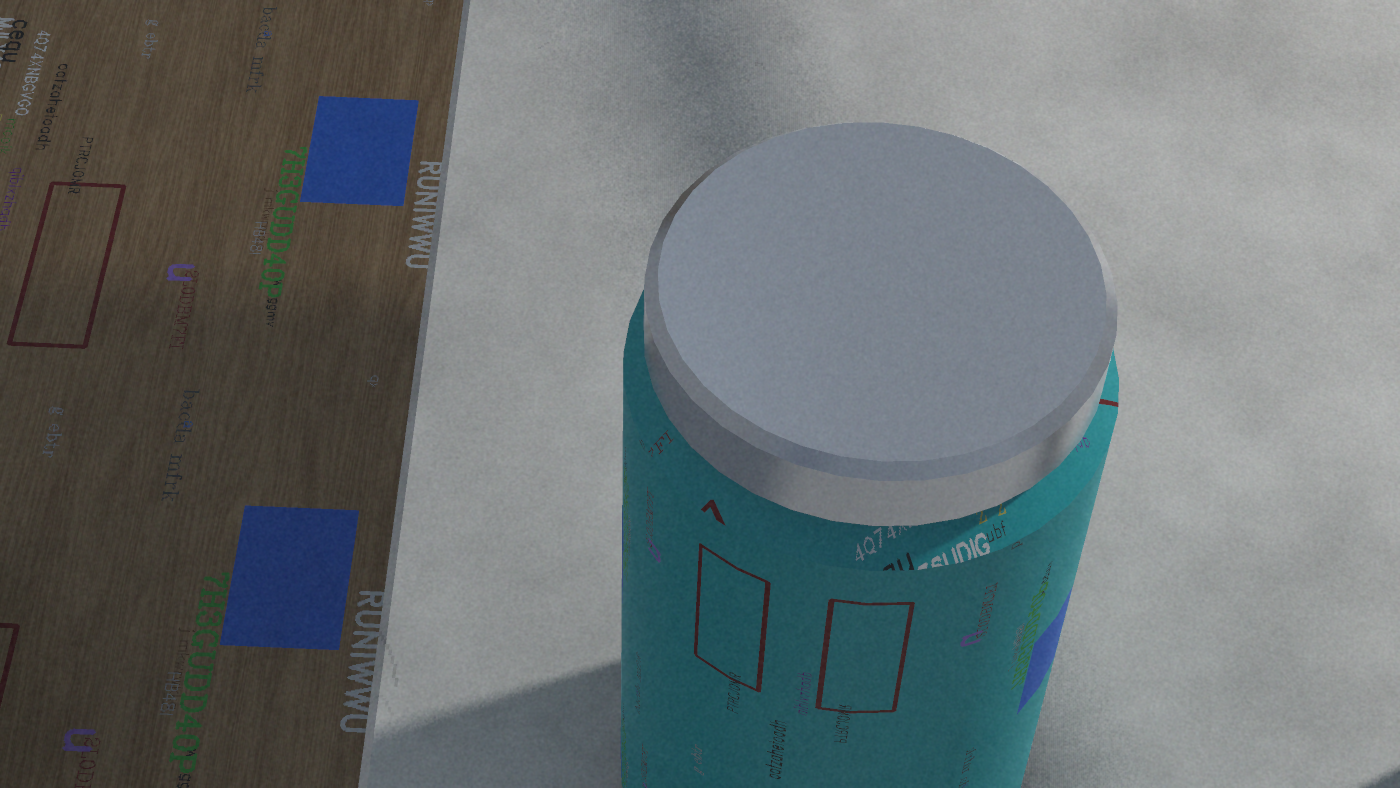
Where along the depth axis is the jar near (857, 464), counting from the camera, in meters? Answer: About 0.352m.
Is the spot at pixel (1105, 501) more in the foreground than the spot at pixel (534, 30)? Write 1 for yes and 0 for no. Answer: 1
Find the depth of the spot at pixel (1113, 326). Answer in meters. Answer: About 0.371m.
Which of these is closer to the viewer: the spot at pixel (129, 60) or the spot at pixel (856, 418)? Answer: The spot at pixel (856, 418).
Give me the range from the camera to the spot at pixel (643, 720). Answer in meters. Answer: About 0.438m.
I'd like the distance from the camera to the spot at pixel (199, 131). Answer in meters. Answer: About 1.553m.
Give me the direct distance from the spot at pixel (199, 131) to the jar near (857, 464). Answer in meters. Answer: About 1.259m.
